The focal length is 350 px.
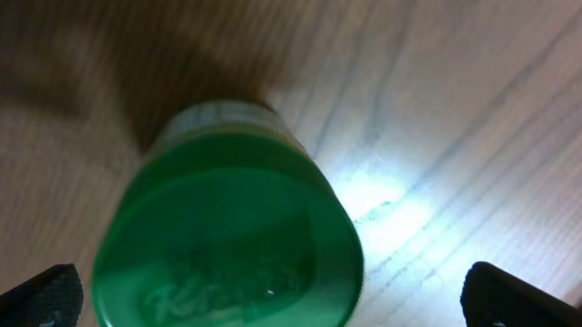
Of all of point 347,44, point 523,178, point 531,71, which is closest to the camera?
point 347,44

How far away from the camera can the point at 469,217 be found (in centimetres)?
19.9

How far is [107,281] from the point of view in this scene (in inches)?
2.98

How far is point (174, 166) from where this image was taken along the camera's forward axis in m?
0.078

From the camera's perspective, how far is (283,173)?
76 millimetres

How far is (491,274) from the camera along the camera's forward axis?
86mm

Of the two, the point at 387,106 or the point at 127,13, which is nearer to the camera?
the point at 127,13

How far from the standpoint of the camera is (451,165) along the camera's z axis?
7.26 inches

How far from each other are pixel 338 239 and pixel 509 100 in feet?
0.477

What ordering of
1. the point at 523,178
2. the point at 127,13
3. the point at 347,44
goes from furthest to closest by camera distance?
the point at 523,178
the point at 347,44
the point at 127,13

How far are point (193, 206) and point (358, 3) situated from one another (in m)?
0.117

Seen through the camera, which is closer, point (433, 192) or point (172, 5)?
point (172, 5)

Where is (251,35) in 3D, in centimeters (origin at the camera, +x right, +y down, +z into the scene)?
(-1.7, -5.3, 14.3)

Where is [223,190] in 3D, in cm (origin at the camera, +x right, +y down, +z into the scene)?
(-1.5, 0.6, 7.4)

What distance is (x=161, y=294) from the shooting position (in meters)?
0.080

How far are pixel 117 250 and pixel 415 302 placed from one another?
19.3cm

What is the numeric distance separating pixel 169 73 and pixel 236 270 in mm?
96

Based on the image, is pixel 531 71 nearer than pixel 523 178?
Yes

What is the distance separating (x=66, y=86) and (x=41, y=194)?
51mm

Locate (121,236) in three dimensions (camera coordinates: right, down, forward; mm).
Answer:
(-37, 16, 73)

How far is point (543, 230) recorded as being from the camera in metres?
0.214

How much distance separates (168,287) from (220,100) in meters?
0.090

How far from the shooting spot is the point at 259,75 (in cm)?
15.0
